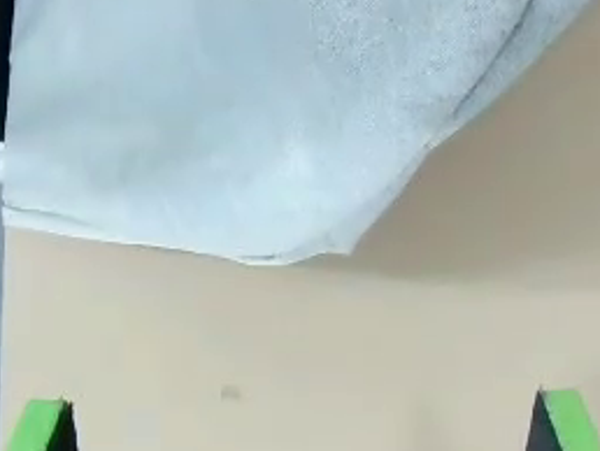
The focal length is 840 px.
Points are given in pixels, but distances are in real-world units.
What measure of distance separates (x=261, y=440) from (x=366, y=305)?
101mm

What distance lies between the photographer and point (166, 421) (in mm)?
499

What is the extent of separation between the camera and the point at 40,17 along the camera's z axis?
54.8 centimetres

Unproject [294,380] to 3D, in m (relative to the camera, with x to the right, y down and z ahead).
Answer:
(-0.002, 0.086, 0.462)

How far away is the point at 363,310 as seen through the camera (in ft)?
1.459

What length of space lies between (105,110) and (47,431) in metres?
0.420

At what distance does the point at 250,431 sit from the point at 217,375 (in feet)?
0.124

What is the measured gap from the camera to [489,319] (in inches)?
16.33

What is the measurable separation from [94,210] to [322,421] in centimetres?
19.6

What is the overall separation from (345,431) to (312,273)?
0.088 metres

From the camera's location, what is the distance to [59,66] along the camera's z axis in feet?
1.770

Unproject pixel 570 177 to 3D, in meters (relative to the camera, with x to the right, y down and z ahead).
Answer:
(0.133, -0.020, 0.397)

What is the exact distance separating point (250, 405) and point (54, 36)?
278 millimetres

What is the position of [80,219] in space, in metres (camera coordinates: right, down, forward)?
(-0.139, -0.003, 0.524)

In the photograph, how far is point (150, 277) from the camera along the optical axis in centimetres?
50.6

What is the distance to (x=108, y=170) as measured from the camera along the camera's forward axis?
0.516m

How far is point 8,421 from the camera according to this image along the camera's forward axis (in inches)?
22.01

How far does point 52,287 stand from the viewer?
541 mm
